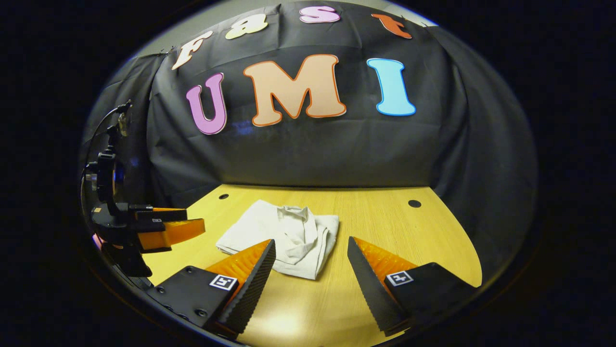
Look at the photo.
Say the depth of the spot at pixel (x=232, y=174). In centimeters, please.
Approximately 72.2 centimetres
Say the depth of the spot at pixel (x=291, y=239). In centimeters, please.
Approximately 36.8 centimetres
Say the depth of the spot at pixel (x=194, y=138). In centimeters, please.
Approximately 60.0 centimetres
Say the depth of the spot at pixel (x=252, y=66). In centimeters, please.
Approximately 42.7 centimetres
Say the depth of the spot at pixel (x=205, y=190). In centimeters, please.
Approximately 76.2 centimetres
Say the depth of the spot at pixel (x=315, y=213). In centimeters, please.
Approximately 52.1 centimetres
